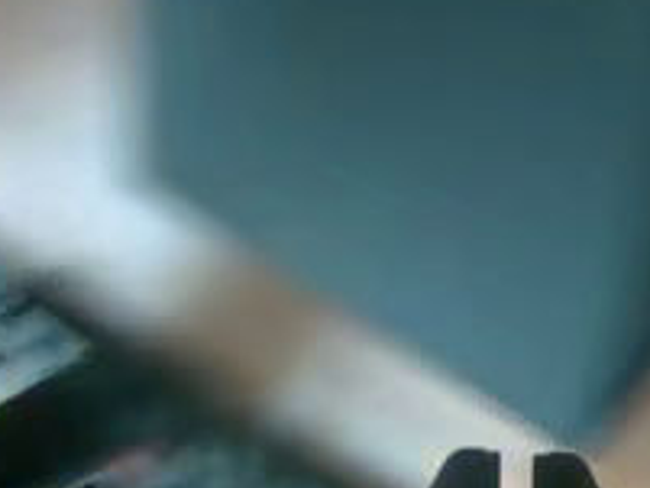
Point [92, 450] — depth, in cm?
62.2
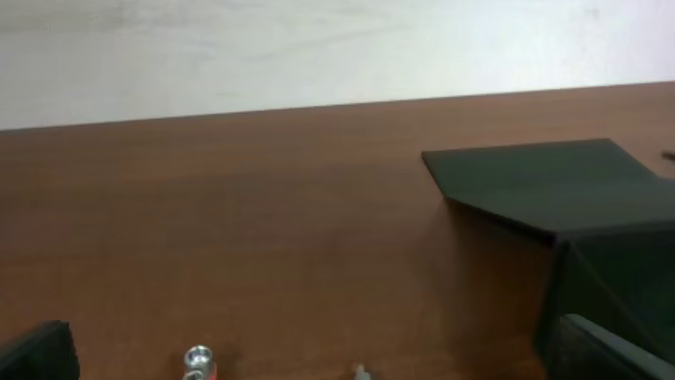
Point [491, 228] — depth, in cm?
41.6
